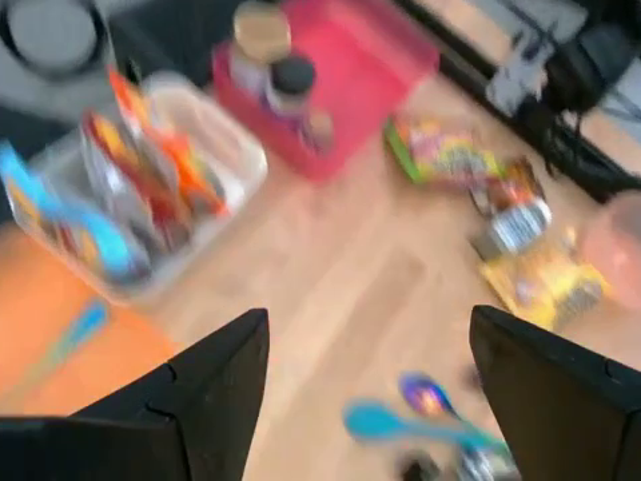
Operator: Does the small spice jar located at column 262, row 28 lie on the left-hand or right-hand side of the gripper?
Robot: Left, I think.
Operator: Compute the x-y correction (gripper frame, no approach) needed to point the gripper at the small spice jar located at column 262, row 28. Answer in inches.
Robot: It's 3.0 inches left and 4.5 inches up.
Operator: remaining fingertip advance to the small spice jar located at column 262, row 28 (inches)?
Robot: About 15.5 inches along the axis.
